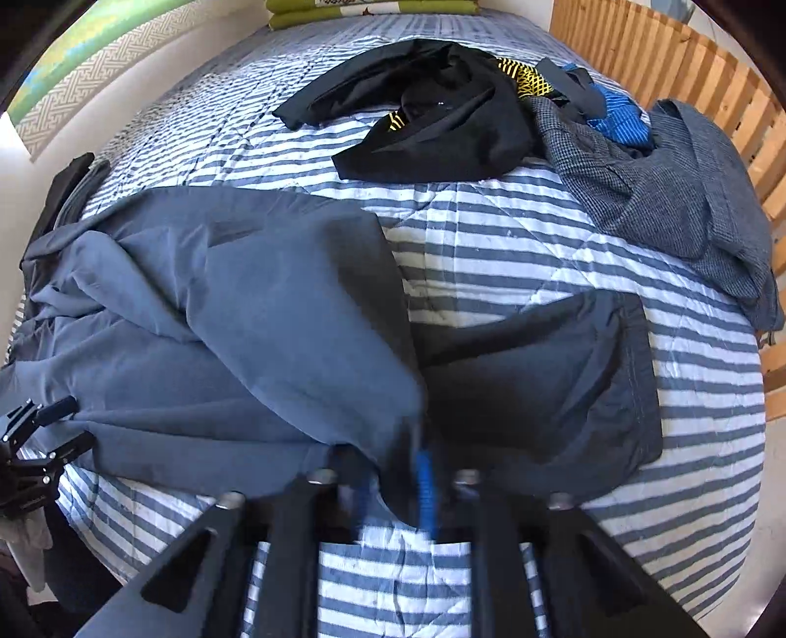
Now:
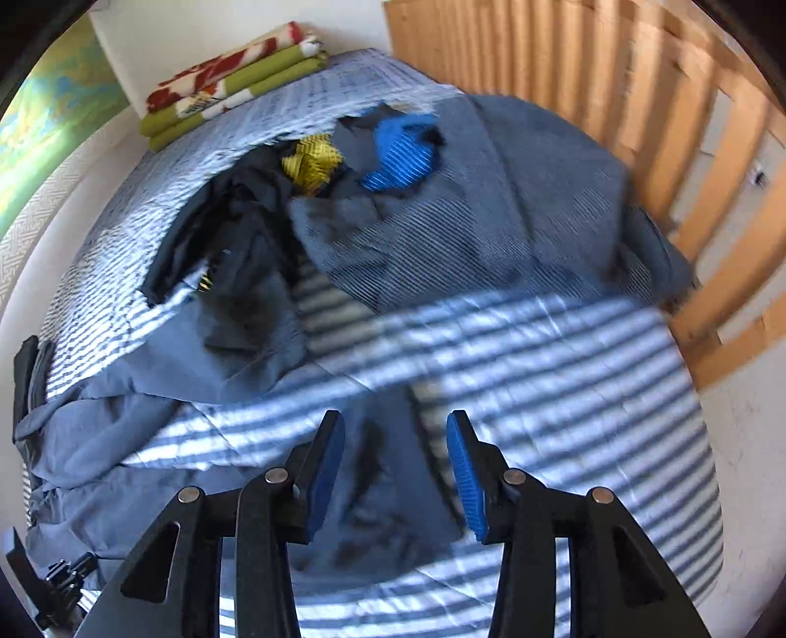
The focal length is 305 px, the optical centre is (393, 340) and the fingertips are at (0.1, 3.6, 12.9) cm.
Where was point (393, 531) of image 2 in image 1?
[629, 432]
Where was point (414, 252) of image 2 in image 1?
[653, 200]
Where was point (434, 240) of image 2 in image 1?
[667, 199]
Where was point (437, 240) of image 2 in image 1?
[669, 200]
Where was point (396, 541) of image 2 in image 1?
[627, 443]
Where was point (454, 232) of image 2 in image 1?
[679, 202]
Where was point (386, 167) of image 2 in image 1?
[611, 121]
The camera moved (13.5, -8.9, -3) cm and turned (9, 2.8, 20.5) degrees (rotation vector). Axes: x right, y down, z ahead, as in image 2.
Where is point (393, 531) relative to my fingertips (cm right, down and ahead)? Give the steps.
Match in image 1: (629, 432)
Lens distortion: too large to triangulate
Depth ≈ 16.5 cm
Right of the camera ≈ 0.0 cm
Down from the camera ≈ 12.1 cm
From the fingertips = (right, down, depth) - fingertips = (0.0, 12.1, 16.5) - (0.1, 3.6, 12.9) = (-0.1, 8.5, 3.6) cm
Between the fingers? no
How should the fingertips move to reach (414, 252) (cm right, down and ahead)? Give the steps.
Match in image 1: (653, 200)
Lens distortion: too large to triangulate
Depth ≈ 21.8 cm
Right of the camera ≈ 1.6 cm
Down from the camera ≈ -6.5 cm
From the fingertips = (right, down, depth) - fingertips = (1.6, -6.5, 21.8) - (0.1, 3.6, 12.9) = (1.5, -10.1, 8.9) cm
Between the fingers? no
